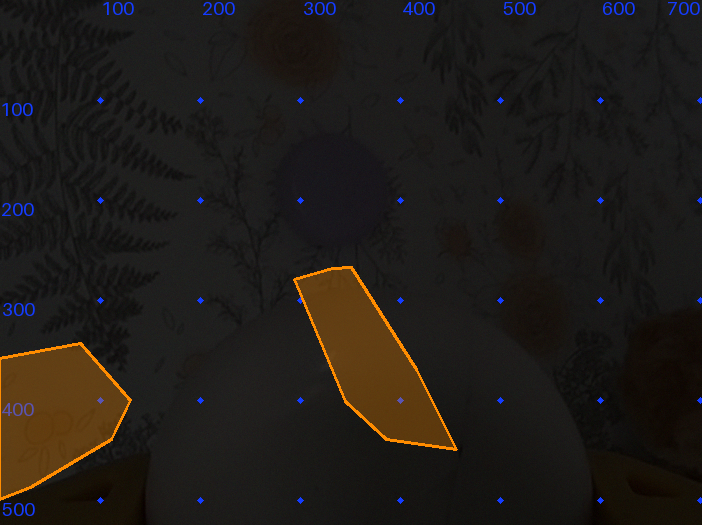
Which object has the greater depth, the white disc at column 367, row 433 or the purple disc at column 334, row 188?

The purple disc.

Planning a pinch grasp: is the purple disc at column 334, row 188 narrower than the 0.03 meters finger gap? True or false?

False.

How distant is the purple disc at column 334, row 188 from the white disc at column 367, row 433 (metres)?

0.240 meters.

